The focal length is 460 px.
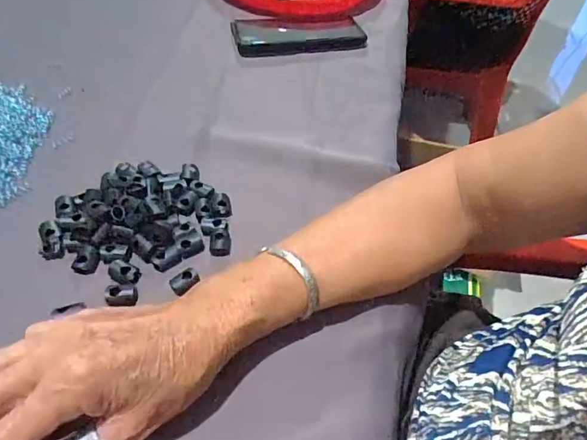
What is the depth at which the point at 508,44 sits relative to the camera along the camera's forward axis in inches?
35.37

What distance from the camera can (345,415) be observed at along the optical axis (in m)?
0.29

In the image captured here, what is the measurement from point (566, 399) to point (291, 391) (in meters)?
0.16

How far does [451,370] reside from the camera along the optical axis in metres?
0.33

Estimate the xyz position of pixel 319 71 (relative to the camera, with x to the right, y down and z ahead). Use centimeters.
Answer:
(3.4, -18.1, 56.2)

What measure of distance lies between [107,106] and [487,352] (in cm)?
107.8

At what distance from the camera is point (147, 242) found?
0.36 meters

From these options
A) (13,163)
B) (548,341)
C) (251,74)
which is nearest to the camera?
(548,341)

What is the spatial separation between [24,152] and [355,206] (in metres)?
0.30

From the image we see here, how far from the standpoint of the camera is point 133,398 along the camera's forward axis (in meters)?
0.25

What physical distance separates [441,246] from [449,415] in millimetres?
114

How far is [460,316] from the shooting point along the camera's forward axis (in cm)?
42.5

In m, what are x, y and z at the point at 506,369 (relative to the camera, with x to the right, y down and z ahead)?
(0.139, 0.097, 0.287)

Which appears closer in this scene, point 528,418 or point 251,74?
point 528,418

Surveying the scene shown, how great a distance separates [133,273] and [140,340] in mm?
103

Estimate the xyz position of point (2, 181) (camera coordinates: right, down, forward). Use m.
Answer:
(-0.239, -0.032, 0.408)

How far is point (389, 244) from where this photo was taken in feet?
1.05

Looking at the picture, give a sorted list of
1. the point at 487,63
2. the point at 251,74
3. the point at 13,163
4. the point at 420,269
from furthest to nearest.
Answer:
1. the point at 487,63
2. the point at 251,74
3. the point at 13,163
4. the point at 420,269

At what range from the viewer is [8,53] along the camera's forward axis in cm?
111.7

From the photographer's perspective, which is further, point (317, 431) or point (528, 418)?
point (317, 431)

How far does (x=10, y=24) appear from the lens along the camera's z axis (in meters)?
1.06

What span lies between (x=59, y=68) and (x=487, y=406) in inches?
46.16

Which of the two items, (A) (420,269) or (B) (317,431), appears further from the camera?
(A) (420,269)
